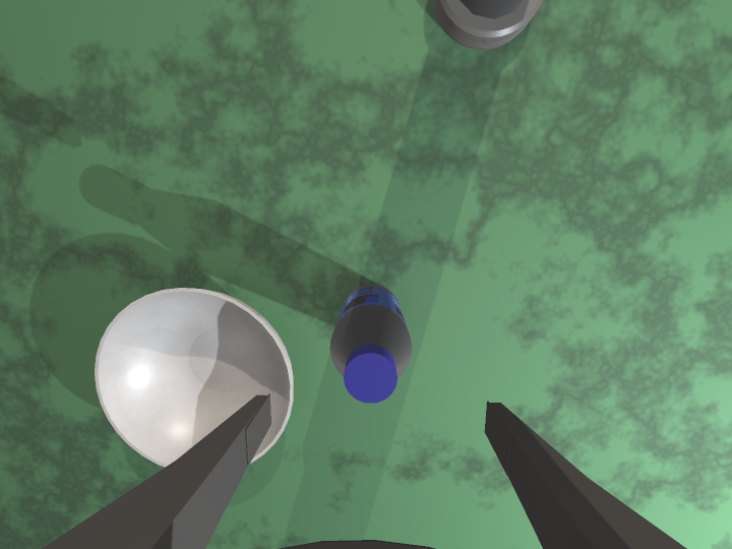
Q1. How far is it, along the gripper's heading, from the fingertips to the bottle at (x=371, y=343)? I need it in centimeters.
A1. 5 cm

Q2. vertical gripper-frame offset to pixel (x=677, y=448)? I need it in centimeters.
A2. 15 cm down

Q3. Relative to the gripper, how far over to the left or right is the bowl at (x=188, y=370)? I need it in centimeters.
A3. 19 cm left

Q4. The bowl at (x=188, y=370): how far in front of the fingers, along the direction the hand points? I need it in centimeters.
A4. 16 cm

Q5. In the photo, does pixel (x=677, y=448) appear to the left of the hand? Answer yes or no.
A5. no

